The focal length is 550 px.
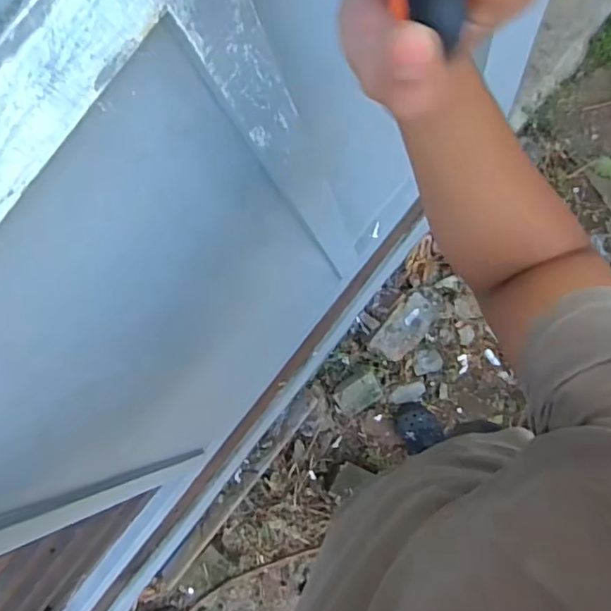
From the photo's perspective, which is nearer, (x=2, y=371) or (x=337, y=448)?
(x=2, y=371)

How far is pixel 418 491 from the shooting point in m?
0.480

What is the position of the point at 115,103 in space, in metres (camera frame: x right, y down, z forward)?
(-0.110, -0.118, 0.316)

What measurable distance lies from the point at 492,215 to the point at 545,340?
3.64 inches

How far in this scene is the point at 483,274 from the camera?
0.404 metres

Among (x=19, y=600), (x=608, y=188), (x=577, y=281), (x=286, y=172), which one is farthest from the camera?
(x=608, y=188)

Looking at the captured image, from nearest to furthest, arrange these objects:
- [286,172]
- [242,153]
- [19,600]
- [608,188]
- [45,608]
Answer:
[242,153] → [286,172] → [19,600] → [45,608] → [608,188]

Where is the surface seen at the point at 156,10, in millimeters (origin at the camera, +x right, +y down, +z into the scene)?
(-76, -151, 277)

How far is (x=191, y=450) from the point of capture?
3.265ft

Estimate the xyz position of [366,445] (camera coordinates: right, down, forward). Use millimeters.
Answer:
(173, 391, 1556)

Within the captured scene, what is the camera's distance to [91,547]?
0.972 metres

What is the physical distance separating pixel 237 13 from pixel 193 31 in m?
0.036

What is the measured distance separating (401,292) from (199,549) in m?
0.893

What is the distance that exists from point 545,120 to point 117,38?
5.175 feet

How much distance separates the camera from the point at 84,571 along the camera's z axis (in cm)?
101.2

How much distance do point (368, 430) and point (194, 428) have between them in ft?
2.390

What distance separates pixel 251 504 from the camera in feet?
4.949

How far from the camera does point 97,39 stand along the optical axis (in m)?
0.260

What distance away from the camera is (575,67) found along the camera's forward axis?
1.569 metres

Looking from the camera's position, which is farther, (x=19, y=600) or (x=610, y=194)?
(x=610, y=194)

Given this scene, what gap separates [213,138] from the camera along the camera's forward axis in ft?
1.353

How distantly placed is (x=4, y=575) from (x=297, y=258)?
1.953ft

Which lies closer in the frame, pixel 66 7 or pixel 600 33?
pixel 66 7
